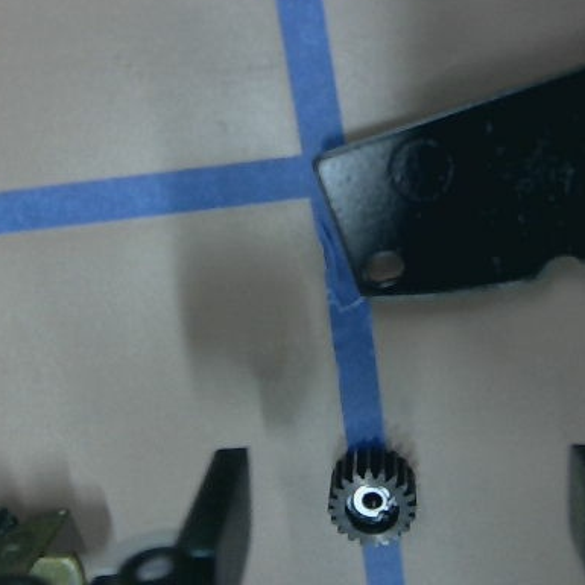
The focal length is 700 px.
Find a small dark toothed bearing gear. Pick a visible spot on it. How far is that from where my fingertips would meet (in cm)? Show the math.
Where the fingertips would meet: pixel (406, 475), depth ≈ 16.0 cm
Small dark toothed bearing gear: pixel (373, 482), depth ≈ 17.0 cm
Ahead = object depth - fingertip depth = 17.0 - 16.0 = 1.0 cm
Right of the fingertips ≈ -0.7 cm
Down from the fingertips ≈ 0.5 cm
Total distance = √(ahead² + right² + down²) = √(1.0² + (-0.7)² + 0.5²) = 1.3 cm
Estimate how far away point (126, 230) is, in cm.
16.6
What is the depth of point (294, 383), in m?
0.175
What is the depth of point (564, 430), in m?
0.176
